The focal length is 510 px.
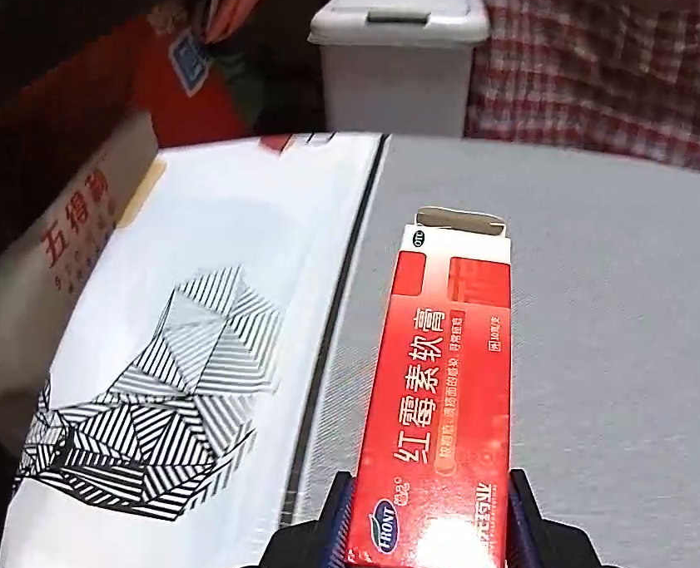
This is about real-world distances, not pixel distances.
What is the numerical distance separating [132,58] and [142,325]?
262 mm

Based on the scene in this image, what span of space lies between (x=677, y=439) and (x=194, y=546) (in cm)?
18.7

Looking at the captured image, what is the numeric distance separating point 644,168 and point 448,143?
0.466ft

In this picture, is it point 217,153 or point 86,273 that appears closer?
point 86,273

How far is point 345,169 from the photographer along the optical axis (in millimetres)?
309

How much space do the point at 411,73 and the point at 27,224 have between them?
0.425 meters

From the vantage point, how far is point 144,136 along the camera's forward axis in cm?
36.7

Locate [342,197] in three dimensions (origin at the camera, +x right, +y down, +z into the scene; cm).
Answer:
(-0.5, -4.9, 28.7)

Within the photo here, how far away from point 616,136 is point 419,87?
415 millimetres

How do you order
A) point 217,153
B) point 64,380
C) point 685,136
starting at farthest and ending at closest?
point 685,136, point 217,153, point 64,380

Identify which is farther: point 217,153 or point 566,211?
point 217,153

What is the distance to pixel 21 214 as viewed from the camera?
0.249 metres

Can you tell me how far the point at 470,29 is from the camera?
48.7cm

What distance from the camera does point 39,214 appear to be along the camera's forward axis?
0.823 ft

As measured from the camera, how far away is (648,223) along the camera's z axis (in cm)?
26.8

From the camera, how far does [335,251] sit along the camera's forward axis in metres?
0.254

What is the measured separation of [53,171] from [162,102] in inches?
5.79

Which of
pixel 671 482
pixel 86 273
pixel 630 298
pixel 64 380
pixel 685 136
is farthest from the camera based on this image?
pixel 685 136

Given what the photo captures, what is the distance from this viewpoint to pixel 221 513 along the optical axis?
0.158 metres

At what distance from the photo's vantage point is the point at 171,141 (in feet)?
1.359

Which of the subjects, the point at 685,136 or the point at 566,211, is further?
the point at 685,136

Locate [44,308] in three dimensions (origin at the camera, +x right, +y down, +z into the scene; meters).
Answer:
(-0.164, 0.007, 0.238)

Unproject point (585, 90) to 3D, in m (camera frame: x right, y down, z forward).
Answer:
(0.367, -0.330, 0.732)
